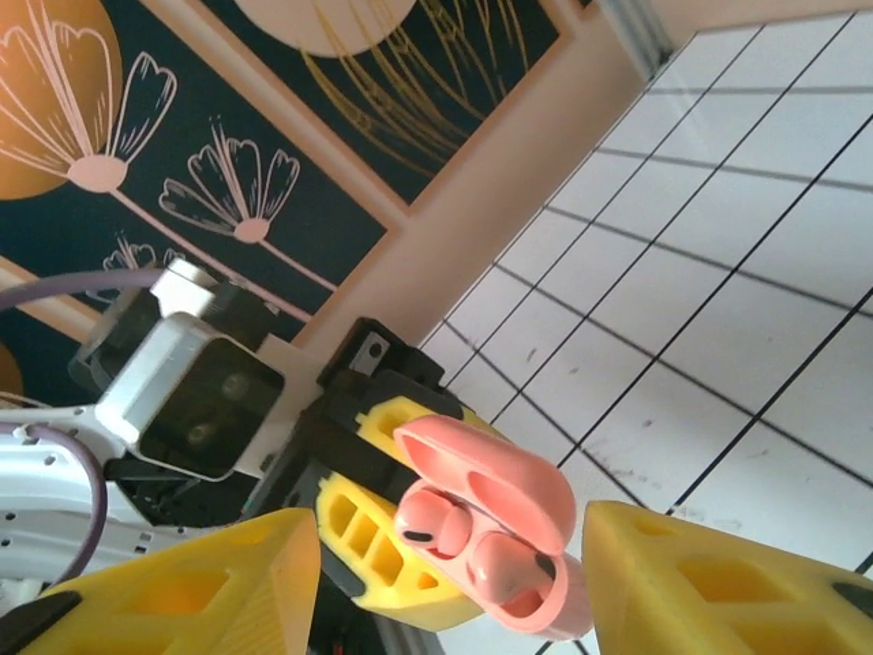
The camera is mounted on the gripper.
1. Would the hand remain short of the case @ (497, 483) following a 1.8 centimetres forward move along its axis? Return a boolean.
true
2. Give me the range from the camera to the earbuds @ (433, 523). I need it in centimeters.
14.4 centimetres or so.
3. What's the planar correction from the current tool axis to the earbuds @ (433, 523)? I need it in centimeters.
Go 0.3 centimetres to the left and 3.8 centimetres down.
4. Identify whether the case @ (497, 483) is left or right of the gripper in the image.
Going by the photo, right.
